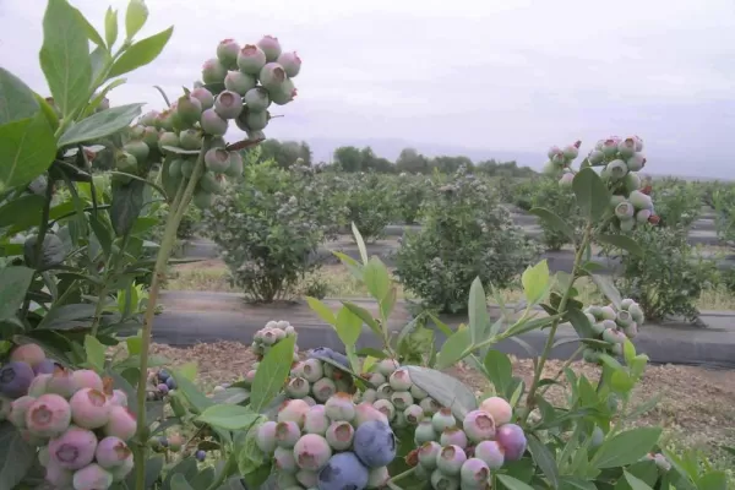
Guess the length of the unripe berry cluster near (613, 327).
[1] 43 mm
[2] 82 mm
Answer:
[1]
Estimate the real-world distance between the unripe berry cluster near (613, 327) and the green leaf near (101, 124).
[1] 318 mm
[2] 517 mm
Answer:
[1]
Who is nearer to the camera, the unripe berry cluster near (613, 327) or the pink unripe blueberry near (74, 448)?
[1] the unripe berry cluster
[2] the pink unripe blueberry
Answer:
[2]
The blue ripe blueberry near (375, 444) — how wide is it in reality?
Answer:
16 mm.
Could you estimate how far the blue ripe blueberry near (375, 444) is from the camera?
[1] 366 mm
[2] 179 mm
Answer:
[1]
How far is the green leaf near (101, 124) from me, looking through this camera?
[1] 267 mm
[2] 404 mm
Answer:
[2]
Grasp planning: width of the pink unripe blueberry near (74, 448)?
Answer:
13 mm.
